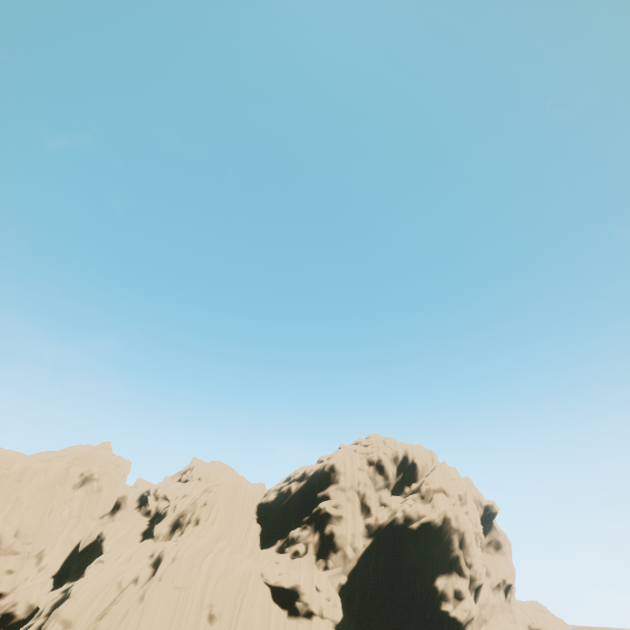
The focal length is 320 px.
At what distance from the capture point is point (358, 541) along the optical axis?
43500 millimetres

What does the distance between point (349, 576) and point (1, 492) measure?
4387 cm

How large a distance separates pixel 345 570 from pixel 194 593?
20.4m

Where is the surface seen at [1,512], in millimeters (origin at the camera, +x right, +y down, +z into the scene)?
(-36018, 22674, 36188)

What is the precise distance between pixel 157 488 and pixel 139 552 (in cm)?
1541

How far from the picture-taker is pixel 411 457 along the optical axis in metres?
51.6

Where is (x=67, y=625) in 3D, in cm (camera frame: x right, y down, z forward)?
(-2349, 2947, 2989)

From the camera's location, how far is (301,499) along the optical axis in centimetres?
4672

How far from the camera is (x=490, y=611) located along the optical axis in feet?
172

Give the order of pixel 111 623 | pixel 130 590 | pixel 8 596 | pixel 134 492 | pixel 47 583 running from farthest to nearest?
1. pixel 134 492
2. pixel 47 583
3. pixel 8 596
4. pixel 130 590
5. pixel 111 623

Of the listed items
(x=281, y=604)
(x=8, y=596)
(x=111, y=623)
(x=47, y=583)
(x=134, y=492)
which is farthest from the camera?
(x=134, y=492)

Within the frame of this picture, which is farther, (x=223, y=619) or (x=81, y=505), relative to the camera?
(x=81, y=505)

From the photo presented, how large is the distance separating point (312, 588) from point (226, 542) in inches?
458

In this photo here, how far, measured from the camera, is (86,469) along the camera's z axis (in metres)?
47.5

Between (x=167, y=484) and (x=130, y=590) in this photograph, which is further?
(x=167, y=484)

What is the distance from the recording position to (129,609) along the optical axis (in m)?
29.2

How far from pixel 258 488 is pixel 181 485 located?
13.9 metres

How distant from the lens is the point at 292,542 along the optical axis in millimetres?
41844

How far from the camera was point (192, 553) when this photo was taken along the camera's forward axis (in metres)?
34.7

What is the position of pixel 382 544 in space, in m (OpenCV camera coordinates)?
(9.46, 32.24, 44.19)

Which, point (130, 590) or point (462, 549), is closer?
point (130, 590)

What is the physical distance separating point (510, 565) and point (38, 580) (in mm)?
75452

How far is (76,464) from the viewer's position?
182ft
